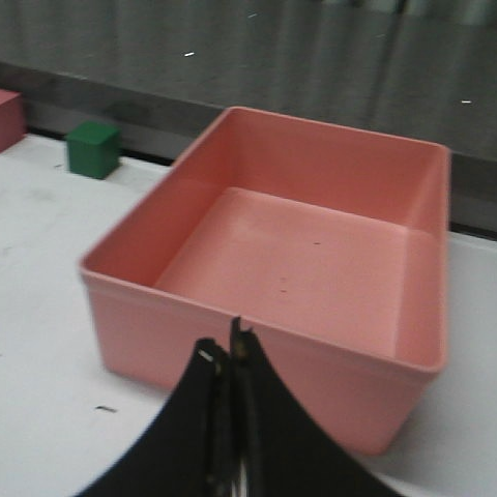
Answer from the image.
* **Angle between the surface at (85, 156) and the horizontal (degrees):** 90
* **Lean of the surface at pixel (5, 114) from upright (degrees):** 2
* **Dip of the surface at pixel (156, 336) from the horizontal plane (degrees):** 87
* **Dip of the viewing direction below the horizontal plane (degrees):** 37
